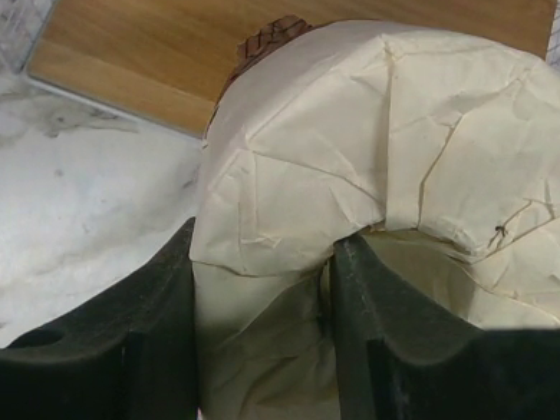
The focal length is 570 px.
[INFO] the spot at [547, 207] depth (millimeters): 122
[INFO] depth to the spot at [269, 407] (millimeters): 125
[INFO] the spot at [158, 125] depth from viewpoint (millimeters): 317
